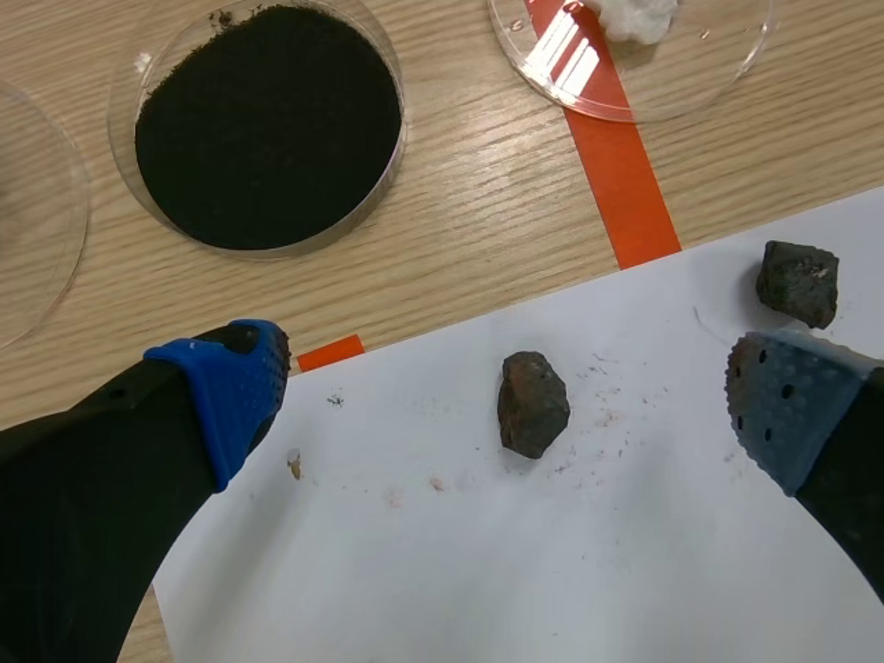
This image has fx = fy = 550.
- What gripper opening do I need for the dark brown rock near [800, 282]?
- The estimated width of the dark brown rock near [800, 282] is 2.0 cm.
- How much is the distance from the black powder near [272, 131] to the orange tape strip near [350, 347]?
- Straight-line distance, the black powder near [272, 131] to the orange tape strip near [350, 347]: 7.0 cm.
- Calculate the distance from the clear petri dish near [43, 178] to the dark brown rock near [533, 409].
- A string stretched from the clear petri dish near [43, 178] to the dark brown rock near [533, 409] would measure 16.4 cm.
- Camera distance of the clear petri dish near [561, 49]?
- The camera sees the clear petri dish near [561, 49] at a depth of 16.9 cm.
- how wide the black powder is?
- The width across the black powder works out to 8.0 cm.
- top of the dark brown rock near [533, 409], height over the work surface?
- Measured up from the work surface, the highest point of the dark brown rock near [533, 409] is at 2.2 cm.
